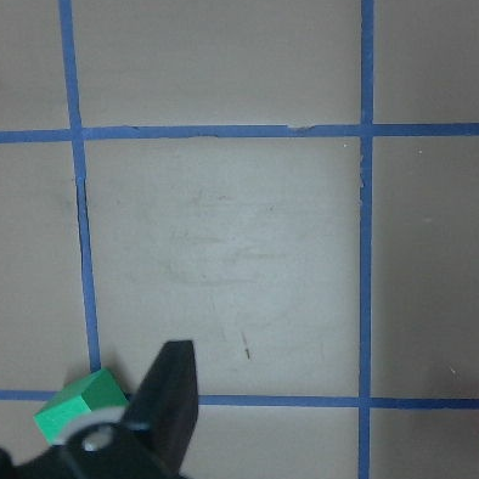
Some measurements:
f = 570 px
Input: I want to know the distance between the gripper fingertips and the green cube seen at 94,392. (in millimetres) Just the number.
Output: 402
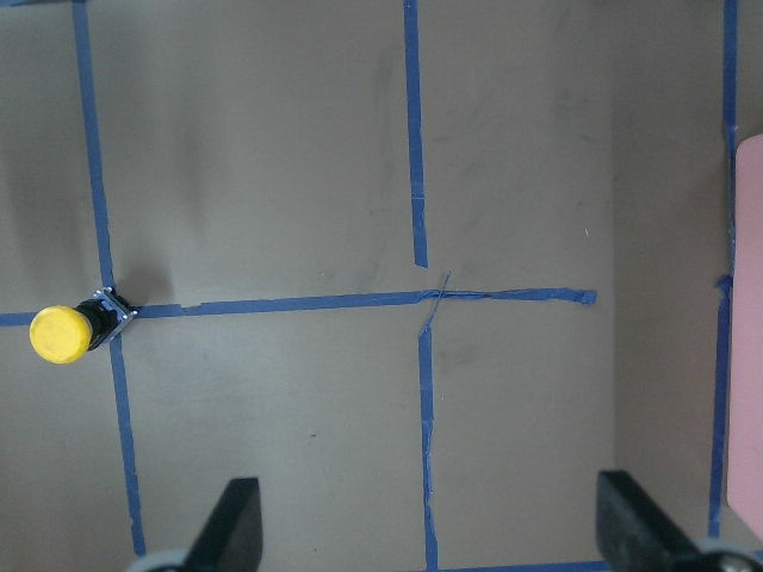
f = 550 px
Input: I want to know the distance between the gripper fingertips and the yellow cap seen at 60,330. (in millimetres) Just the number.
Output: 292
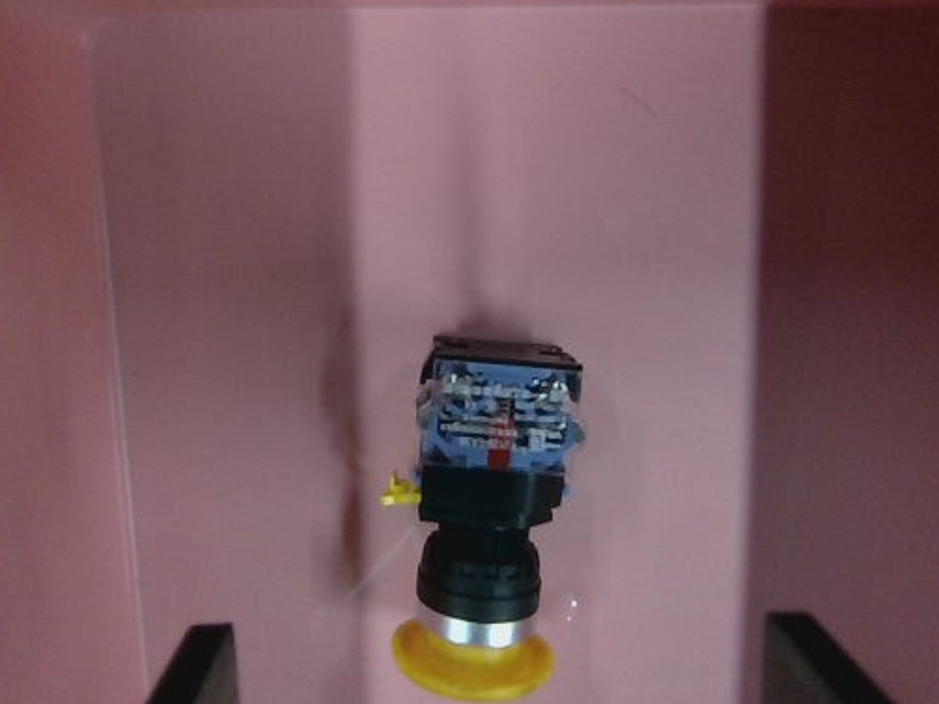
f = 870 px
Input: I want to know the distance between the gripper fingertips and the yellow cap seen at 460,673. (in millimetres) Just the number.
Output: 37
